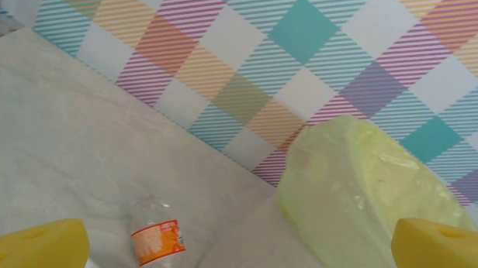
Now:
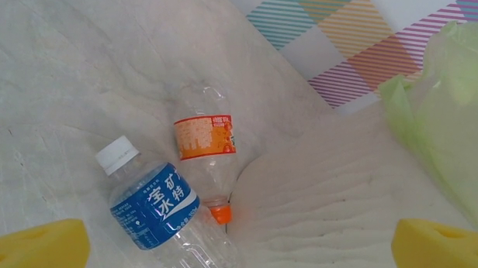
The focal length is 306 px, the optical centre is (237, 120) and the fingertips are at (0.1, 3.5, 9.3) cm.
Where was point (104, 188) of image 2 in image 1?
out of view
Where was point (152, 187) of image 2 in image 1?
out of view
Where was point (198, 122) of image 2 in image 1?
[149, 231]
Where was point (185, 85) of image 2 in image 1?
[137, 201]
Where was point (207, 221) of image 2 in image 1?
out of view
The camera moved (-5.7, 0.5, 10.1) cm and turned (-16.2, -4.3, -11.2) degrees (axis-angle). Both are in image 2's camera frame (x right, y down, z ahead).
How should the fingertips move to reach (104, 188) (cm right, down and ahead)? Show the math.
Match in image 1: out of view, so can't triangulate
Depth by eye ~ 27.3 cm
Right of the camera ~ -12.0 cm
Down from the camera ~ 6.2 cm
Offset = (right, down, depth) - fingertips = (-12.0, 6.2, 27.3) - (0.1, 3.5, 9.3) = (-12.1, 2.7, 18.0) cm
Between the fingers? no
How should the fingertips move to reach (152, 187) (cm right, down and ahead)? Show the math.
Match in image 1: out of view, so can't triangulate
Depth by eye ~ 23.7 cm
Right of the camera = (x - centre x) * depth / focal length = (152 - 237) * 23.7 / 306 = -6.6 cm
Down from the camera = (y - centre y) * depth / focal length = (187 - 120) * 23.7 / 306 = 5.2 cm
Offset = (right, down, depth) - fingertips = (-6.6, 5.2, 23.7) - (0.1, 3.5, 9.3) = (-6.7, 1.7, 14.4) cm
Between the fingers? no
